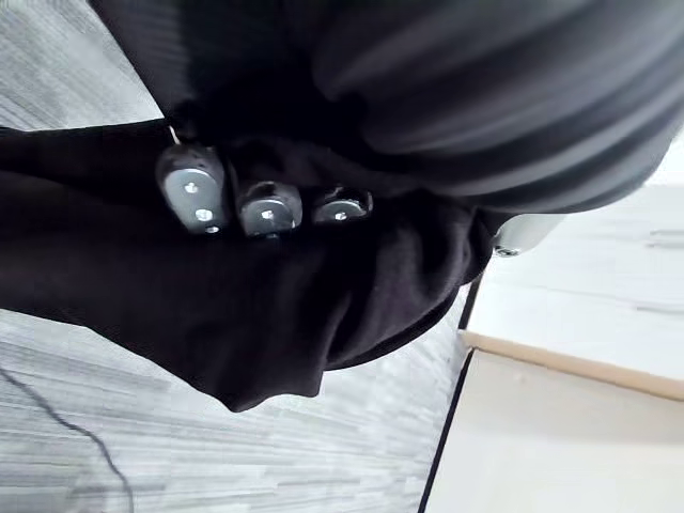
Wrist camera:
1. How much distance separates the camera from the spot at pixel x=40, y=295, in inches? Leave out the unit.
3.4
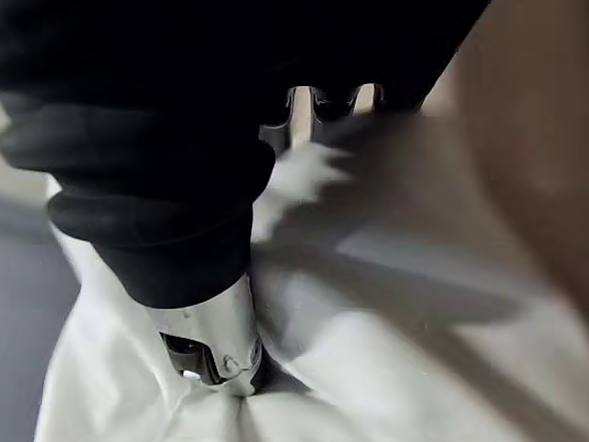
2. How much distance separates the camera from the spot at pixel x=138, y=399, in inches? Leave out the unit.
4.1
